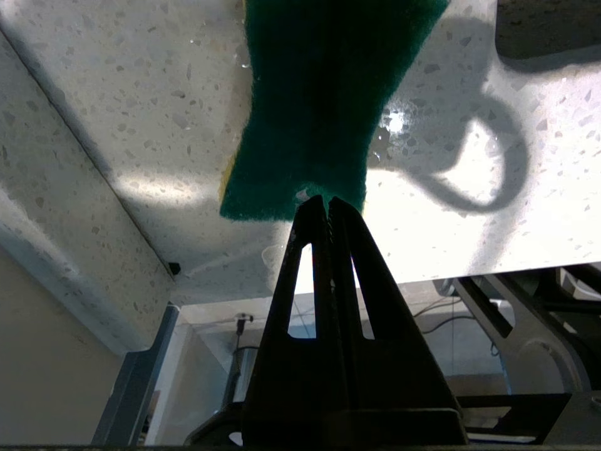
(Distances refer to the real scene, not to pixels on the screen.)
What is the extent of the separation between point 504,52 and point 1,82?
0.17 meters

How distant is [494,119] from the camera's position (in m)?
0.15

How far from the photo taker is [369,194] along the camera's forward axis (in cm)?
17.4

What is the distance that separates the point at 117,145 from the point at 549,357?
0.43 metres

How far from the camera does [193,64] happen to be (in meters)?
0.14

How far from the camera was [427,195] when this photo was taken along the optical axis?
0.17 metres

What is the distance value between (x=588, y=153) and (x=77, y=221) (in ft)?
0.64

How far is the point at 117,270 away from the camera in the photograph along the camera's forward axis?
0.576 ft

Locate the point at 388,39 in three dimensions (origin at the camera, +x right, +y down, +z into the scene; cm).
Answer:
(2.3, -5.0, 10.9)

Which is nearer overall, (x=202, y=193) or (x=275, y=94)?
(x=275, y=94)

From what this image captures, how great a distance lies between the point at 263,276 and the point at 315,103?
112 mm

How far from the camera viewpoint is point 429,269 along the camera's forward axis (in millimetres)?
203

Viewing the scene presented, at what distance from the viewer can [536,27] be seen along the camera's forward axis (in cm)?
15.5

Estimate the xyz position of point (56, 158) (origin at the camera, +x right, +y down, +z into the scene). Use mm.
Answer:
(-91, -25, 150)

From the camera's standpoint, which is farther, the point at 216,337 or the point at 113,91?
the point at 216,337

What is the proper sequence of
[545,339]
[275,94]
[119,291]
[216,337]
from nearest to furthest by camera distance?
[275,94] → [119,291] → [545,339] → [216,337]

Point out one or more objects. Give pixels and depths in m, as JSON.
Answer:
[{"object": "green-and-yellow sponge", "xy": [322, 106], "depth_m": 0.128}]

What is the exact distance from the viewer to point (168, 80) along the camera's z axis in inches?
5.68
